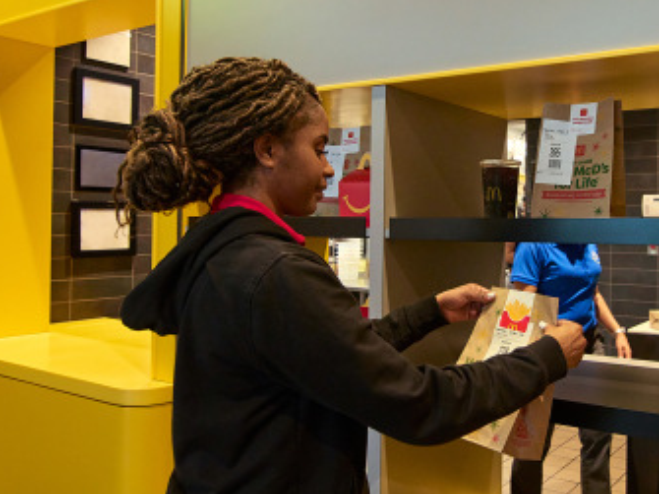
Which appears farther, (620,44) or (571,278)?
(571,278)

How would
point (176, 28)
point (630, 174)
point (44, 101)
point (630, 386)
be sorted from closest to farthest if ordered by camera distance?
point (630, 386)
point (176, 28)
point (44, 101)
point (630, 174)

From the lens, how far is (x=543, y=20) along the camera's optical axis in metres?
1.77

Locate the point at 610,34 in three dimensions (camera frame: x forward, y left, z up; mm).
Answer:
(1637, -641, 487)

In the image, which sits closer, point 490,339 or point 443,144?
point 490,339

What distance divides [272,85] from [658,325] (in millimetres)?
4523

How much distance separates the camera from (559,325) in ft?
4.99

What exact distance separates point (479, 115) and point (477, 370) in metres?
1.24

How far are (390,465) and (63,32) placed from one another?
8.02ft

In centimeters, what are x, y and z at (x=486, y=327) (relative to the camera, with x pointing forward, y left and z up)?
(169, -36, -18)

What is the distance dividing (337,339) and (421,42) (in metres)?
1.12

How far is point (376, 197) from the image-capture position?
79.7 inches

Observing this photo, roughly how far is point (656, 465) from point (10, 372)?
2721 millimetres

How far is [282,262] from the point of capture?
124 cm

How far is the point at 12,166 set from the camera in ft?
12.4

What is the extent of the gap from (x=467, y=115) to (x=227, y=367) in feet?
4.22

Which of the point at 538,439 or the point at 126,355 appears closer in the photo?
the point at 538,439

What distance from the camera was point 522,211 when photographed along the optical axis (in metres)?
3.04

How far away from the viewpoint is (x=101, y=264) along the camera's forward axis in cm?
426

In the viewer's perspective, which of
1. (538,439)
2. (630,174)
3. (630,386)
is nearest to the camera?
(538,439)

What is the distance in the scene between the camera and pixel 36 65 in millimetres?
3831

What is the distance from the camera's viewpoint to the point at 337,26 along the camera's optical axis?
7.38 feet

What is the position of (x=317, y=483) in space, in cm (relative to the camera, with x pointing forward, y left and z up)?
(130, 1, -40)
